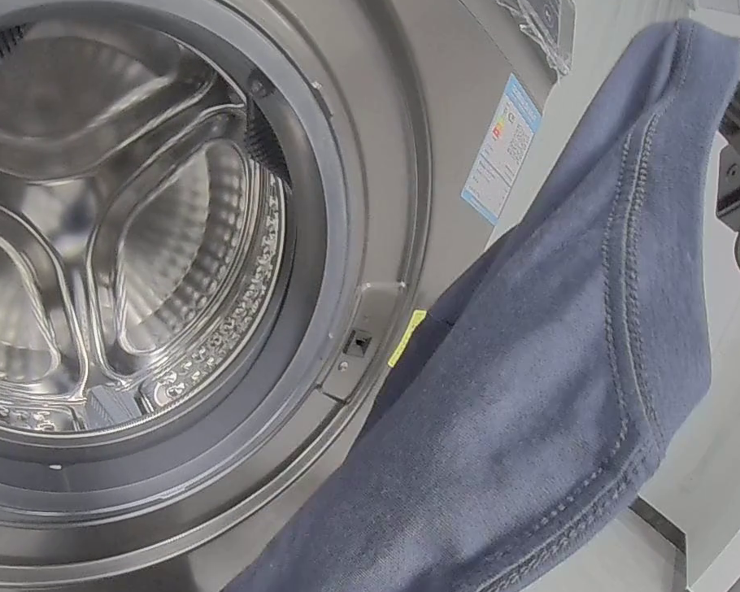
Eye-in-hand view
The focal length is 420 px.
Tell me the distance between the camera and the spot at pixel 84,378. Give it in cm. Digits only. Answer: 45.2
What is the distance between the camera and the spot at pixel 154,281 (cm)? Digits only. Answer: 48.2
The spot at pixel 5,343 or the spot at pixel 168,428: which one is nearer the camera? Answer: spot at pixel 168,428
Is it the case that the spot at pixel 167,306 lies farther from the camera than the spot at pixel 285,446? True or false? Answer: True.
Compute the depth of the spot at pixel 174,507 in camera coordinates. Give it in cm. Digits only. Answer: 26.5
